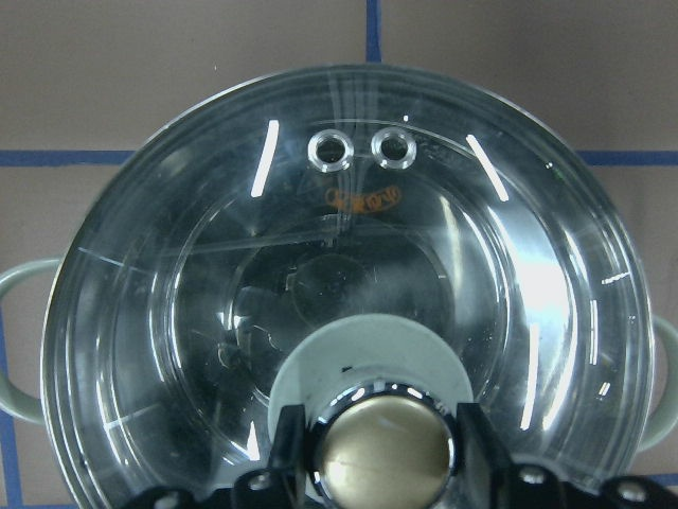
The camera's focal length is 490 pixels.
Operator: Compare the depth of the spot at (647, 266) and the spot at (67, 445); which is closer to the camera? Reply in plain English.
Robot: The spot at (67, 445) is closer.
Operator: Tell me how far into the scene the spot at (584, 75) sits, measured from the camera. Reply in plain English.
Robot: It's roughly 31.9 cm from the lens.
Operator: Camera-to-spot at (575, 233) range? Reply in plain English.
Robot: Maybe 20.2 cm.
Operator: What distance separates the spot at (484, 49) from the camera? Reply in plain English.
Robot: Close to 31.2 cm.
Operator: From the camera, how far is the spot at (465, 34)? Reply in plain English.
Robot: Approximately 31.0 cm.
